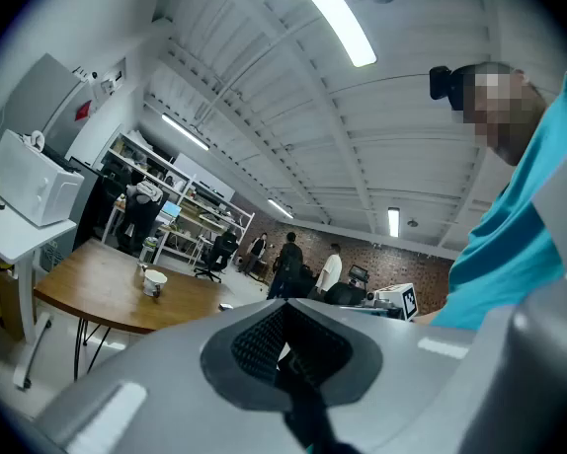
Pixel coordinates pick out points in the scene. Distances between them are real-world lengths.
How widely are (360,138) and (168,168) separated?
457.7 cm

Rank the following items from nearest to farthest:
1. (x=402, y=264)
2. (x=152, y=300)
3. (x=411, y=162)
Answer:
(x=152, y=300), (x=411, y=162), (x=402, y=264)

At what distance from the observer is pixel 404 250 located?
3582 millimetres

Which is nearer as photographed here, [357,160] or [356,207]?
[357,160]

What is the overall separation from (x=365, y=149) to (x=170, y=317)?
3333 millimetres

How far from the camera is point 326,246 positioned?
15.555ft

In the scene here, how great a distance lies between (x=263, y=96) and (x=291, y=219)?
13.570 feet

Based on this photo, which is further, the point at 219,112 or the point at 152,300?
the point at 219,112

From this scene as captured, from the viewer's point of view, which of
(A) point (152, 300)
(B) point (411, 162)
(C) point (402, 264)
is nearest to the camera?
(A) point (152, 300)

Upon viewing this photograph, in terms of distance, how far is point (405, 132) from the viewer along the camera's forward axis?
5.626ft

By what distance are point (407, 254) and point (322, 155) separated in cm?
358.1

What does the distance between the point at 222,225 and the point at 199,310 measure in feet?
12.63

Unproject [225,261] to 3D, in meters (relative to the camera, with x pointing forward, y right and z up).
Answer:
(3.614, -1.481, -0.867)

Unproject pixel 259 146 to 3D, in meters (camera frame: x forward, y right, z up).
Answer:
(3.238, -0.562, 1.884)

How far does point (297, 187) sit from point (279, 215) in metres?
1.92

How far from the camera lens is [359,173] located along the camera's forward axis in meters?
2.66

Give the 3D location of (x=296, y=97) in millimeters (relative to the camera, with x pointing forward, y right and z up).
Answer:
(2069, 220, 2194)

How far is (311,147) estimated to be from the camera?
9.624 feet

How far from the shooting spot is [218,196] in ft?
14.41

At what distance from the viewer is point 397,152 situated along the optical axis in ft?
6.80

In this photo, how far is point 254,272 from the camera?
5046 millimetres

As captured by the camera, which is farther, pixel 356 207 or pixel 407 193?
pixel 356 207

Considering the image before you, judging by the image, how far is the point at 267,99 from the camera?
7.477ft
